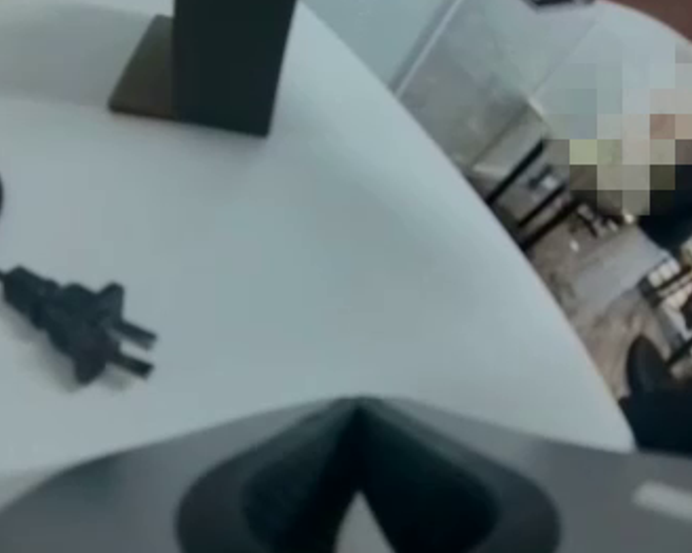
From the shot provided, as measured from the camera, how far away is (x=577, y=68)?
4.889ft

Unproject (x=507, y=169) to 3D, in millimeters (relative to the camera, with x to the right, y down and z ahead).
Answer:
(1360, -877, 2386)

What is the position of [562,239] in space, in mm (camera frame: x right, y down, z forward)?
(1897, -289, 2445)

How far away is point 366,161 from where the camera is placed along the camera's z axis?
215 millimetres

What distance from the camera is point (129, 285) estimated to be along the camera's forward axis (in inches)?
4.01

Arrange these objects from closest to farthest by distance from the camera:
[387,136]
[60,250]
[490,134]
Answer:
[60,250], [387,136], [490,134]

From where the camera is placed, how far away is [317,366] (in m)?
0.120

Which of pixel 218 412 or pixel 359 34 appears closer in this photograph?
pixel 218 412

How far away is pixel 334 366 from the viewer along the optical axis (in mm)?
123

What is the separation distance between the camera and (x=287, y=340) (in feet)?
0.395

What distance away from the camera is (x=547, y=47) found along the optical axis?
128.8cm

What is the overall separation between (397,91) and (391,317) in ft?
4.656

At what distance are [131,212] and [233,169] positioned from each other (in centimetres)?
5.6

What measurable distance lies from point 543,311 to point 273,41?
24.9 centimetres

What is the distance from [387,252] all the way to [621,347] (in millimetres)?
2624

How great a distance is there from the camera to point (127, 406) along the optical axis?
0.275ft

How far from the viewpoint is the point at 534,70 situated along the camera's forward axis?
1.426 m

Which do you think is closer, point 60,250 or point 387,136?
point 60,250

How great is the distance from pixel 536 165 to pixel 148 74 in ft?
10.236

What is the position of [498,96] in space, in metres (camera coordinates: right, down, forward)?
(0.889, -1.030, 1.543)

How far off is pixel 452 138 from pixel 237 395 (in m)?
2.005

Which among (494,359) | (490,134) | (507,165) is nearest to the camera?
(494,359)

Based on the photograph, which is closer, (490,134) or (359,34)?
(359,34)
